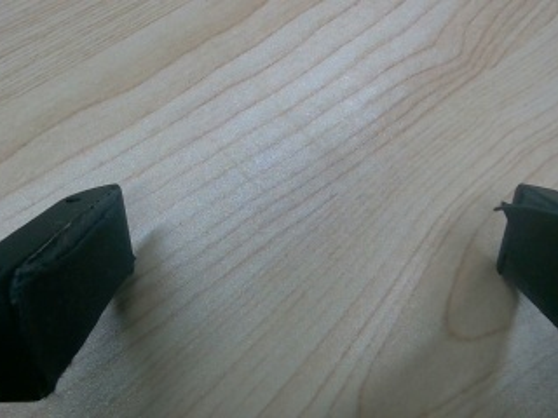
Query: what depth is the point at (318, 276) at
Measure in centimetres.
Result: around 9.5 centimetres
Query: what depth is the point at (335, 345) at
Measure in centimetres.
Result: around 8.9 centimetres
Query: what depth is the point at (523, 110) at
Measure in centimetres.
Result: around 11.3 centimetres
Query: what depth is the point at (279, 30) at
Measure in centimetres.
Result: around 12.5 centimetres
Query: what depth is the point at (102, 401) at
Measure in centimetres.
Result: around 8.5 centimetres
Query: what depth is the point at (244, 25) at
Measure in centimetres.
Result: around 12.6 centimetres
